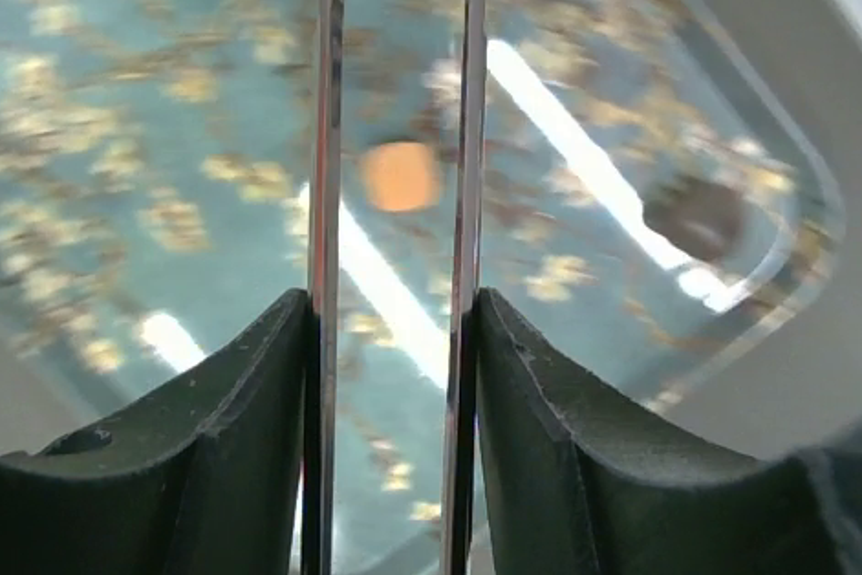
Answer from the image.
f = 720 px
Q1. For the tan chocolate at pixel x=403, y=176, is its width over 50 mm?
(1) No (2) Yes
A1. 1

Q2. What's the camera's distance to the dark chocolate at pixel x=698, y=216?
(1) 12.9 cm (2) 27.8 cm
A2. 2

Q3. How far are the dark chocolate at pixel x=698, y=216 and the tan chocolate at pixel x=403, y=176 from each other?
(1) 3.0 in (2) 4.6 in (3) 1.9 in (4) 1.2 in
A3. 2

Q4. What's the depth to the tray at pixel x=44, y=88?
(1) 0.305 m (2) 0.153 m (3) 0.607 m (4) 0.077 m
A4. 1

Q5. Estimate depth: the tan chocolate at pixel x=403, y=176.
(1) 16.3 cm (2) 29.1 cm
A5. 2

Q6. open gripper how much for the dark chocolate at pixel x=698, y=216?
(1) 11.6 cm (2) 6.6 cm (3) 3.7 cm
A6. 3

